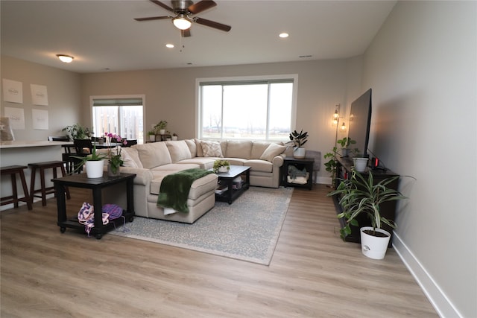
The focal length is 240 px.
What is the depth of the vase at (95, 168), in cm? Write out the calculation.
Edges: (85, 168), (103, 168)
Physical size ~ 20.1 cm
Size in pixels = 103 - 85 = 18 px
Depth = focal length * physical size / size in pixels = 240 * 20.1 / 18 = 268.0 cm
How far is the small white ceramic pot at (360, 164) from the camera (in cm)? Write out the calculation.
Edges: (352, 160), (368, 160)
Physical size ~ 16.9 cm
Size in pixels = 368 - 352 = 16 px
Depth = focal length * physical size / size in pixels = 240 * 16.9 / 16 = 253.5 cm
